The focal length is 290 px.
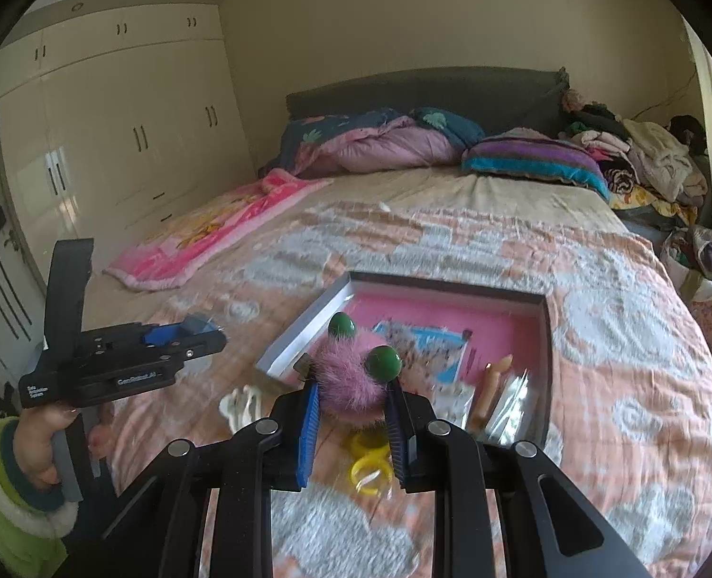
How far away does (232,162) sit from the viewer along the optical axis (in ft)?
8.400

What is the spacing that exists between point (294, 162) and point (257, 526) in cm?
150.1

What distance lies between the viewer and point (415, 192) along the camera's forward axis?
916 mm

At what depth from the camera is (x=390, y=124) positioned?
1247 millimetres

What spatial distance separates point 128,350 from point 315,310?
264 millimetres

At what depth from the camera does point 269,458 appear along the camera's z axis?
6.6cm

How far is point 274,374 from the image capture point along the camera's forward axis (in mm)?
327

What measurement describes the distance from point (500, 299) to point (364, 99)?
206.9cm

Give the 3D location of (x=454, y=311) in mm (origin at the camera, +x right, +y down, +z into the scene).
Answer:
(135, 30, 385)

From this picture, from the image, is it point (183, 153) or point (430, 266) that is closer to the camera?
point (430, 266)

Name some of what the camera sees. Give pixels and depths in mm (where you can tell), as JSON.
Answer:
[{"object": "fluffy pink hair clip", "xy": [351, 377], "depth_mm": 105}, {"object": "yellow ring", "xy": [369, 458]}]

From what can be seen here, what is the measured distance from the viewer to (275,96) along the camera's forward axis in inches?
87.95

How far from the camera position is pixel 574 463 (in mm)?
171

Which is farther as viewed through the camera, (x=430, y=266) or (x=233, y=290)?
(x=233, y=290)

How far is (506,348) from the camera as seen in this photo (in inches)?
12.20

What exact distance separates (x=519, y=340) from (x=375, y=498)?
24.6 cm

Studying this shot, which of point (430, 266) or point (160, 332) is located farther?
point (430, 266)

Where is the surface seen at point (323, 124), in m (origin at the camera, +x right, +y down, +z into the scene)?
(-0.163, -0.835, 1.301)
